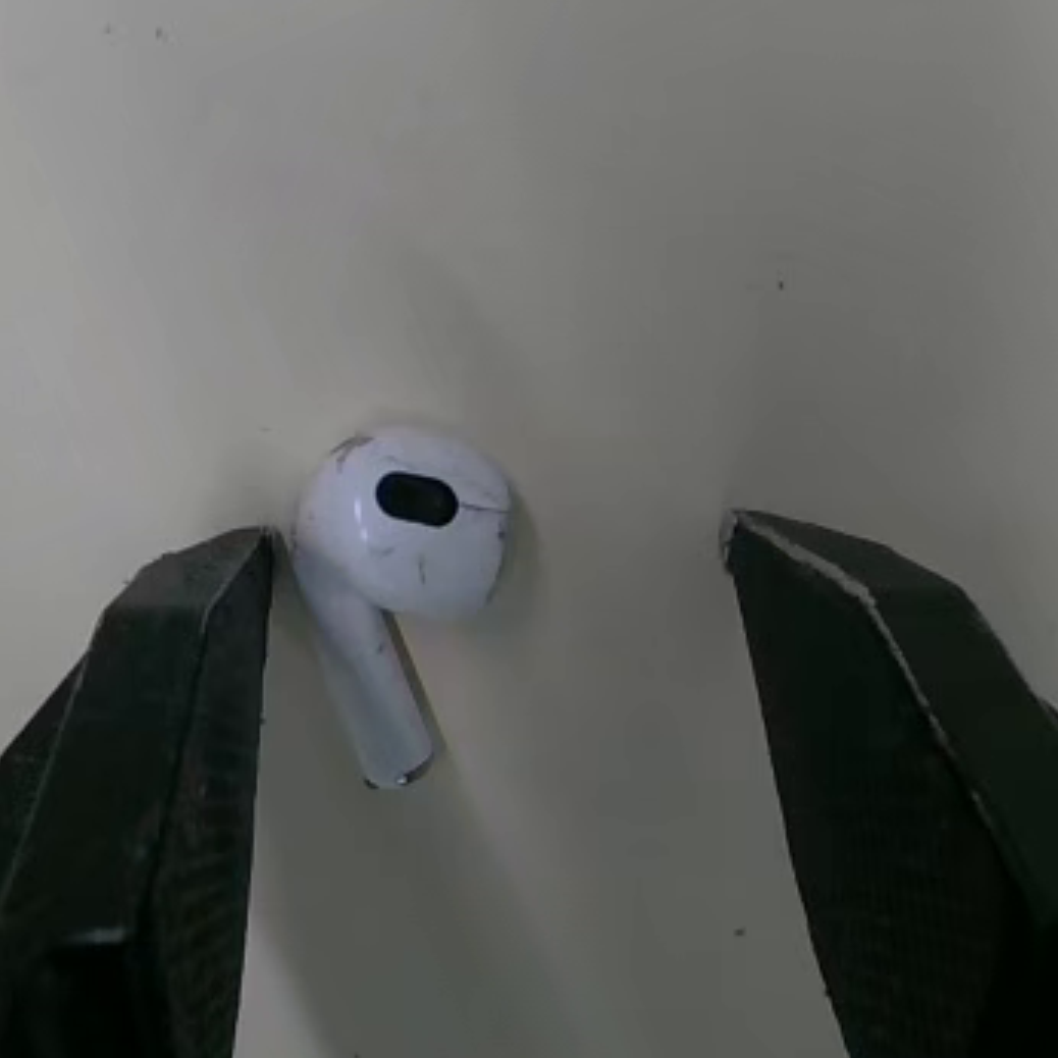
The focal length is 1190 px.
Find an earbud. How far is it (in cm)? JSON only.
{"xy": [408, 512], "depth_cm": 9.7}
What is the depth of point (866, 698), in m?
0.07
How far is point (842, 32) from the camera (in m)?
0.10
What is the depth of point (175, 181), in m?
0.10
